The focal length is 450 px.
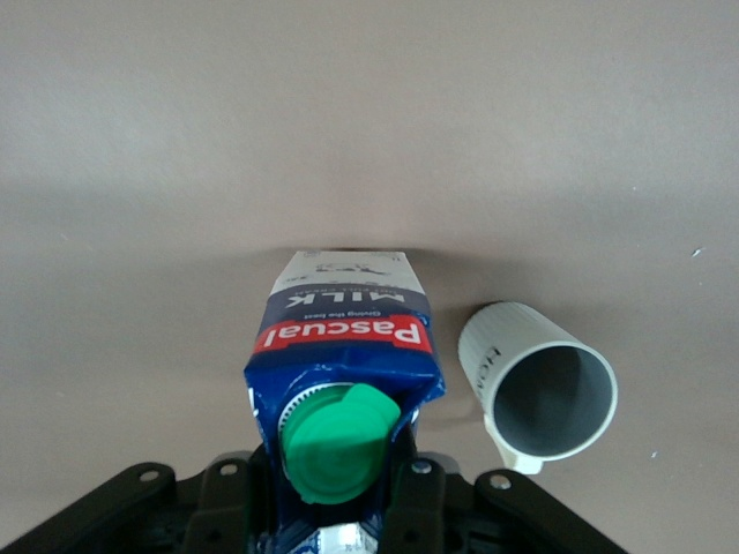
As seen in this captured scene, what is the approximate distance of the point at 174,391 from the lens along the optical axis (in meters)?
0.366

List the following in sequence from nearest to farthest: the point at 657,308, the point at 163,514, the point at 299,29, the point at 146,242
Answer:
the point at 163,514
the point at 299,29
the point at 146,242
the point at 657,308

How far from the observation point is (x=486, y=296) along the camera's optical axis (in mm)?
357

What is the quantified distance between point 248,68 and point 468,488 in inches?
11.87

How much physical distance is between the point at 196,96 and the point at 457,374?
0.955 ft

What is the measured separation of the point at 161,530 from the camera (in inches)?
4.15

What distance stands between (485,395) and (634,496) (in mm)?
245

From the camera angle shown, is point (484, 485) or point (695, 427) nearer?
point (484, 485)

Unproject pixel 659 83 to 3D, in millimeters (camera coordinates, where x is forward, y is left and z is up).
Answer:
(323, -209, 144)

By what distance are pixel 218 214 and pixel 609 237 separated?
301 millimetres

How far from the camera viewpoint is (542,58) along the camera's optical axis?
0.315m

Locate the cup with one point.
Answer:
[543, 387]

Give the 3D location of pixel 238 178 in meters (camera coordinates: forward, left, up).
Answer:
(0.327, 0.099, 0.076)

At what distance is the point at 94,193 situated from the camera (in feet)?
1.069

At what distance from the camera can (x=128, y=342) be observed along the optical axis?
35.4 centimetres

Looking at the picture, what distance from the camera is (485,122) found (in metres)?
0.324

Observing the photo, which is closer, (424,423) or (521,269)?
(521,269)

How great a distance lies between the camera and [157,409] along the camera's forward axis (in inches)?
14.54
